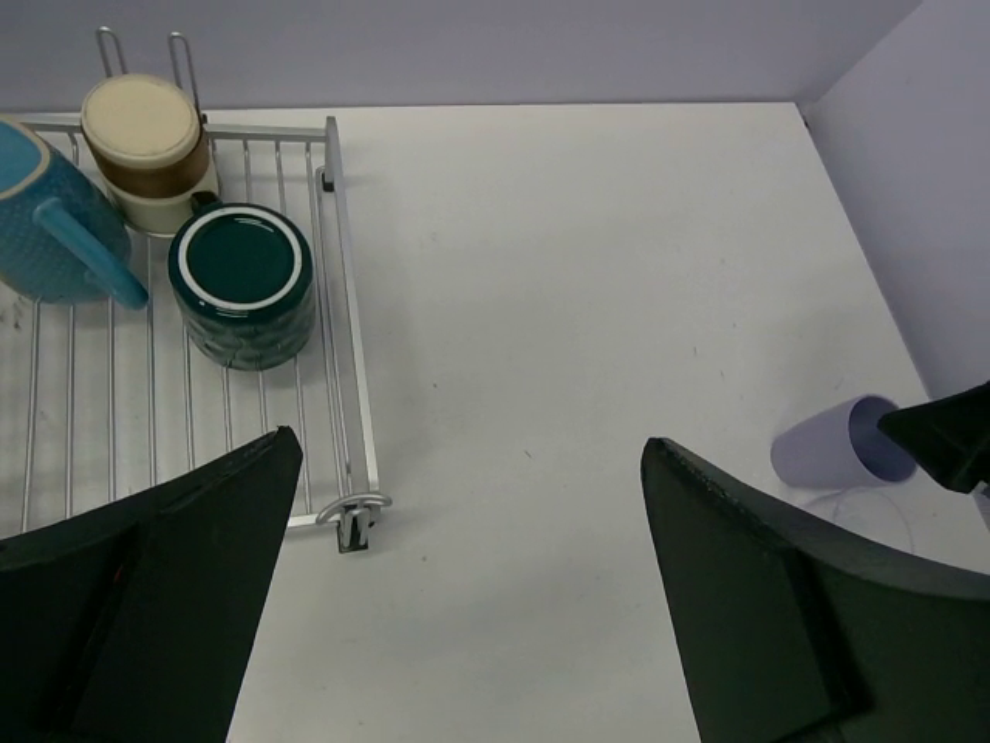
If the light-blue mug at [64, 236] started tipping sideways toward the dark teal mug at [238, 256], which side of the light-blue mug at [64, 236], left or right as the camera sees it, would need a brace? Right
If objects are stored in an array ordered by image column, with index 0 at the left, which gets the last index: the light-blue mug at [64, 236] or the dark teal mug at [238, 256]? The dark teal mug
